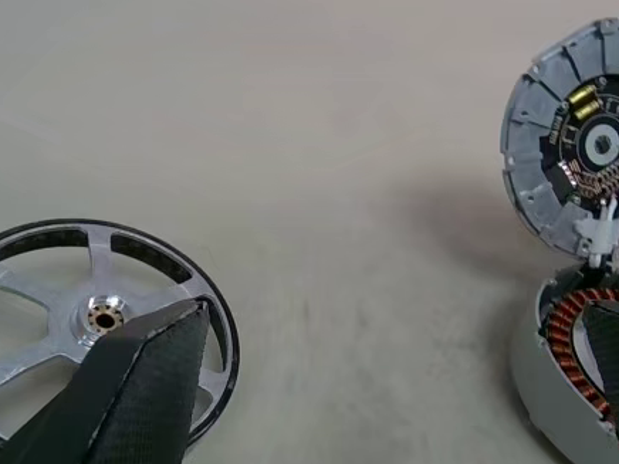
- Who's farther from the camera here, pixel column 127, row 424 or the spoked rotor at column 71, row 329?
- the spoked rotor at column 71, row 329
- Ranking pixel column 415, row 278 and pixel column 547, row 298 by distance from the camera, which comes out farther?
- pixel column 415, row 278
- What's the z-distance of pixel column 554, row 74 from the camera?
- 7.5 inches
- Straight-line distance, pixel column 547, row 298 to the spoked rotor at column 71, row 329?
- 6.0 inches
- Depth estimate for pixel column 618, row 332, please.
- 3.4 inches
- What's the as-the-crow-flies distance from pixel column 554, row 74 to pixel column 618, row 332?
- 5.0 inches
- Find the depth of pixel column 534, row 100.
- 7.5 inches
